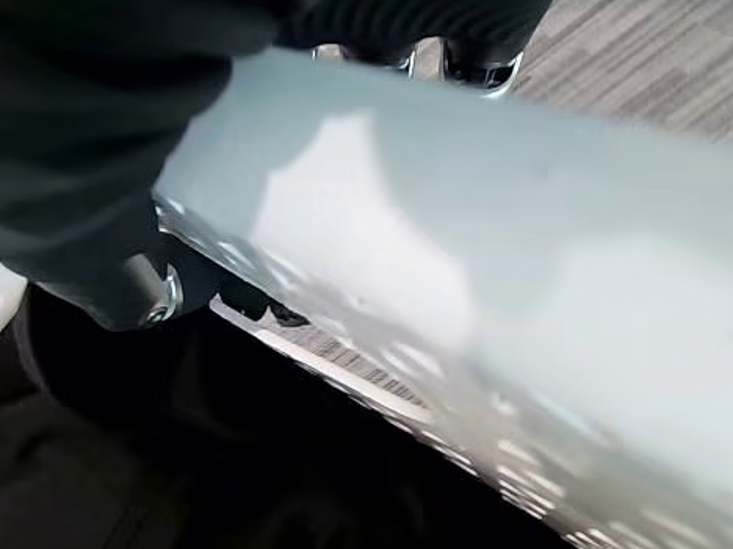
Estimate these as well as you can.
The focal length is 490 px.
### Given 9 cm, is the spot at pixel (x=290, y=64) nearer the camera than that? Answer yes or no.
Yes

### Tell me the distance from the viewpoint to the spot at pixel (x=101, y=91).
5.2 cm

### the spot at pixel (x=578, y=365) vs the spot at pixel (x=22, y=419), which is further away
The spot at pixel (x=22, y=419)

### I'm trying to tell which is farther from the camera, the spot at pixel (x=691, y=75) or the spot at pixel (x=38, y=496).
The spot at pixel (x=691, y=75)

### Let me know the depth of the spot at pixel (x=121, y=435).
14.0 cm

